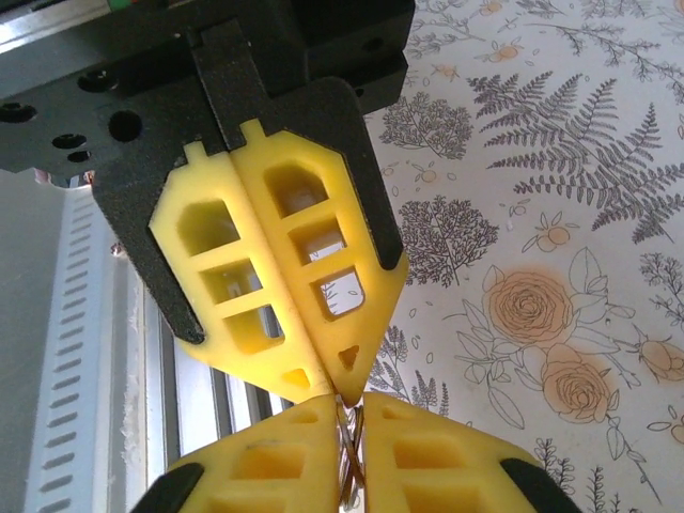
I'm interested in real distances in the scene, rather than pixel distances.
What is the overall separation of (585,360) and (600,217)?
0.257ft

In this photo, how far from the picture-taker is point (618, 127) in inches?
9.46

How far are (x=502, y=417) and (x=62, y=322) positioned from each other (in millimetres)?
271

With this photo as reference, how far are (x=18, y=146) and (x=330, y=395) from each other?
82 millimetres

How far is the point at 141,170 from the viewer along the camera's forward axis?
77mm

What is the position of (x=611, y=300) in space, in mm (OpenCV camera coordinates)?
(125, 21, 193)

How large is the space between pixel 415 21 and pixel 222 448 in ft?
1.18

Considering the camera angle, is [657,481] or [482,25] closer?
[657,481]

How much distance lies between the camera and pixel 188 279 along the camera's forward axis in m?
0.08

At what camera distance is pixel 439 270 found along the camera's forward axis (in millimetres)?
223

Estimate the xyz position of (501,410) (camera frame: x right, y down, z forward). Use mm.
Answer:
(69, 68, 182)

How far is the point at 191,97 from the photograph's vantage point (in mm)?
78

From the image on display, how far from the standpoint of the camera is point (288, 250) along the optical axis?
0.08 m

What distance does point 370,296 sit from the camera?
0.09 metres

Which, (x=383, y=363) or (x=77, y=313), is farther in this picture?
(x=77, y=313)

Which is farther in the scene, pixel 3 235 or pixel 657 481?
pixel 3 235

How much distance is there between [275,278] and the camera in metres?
0.08
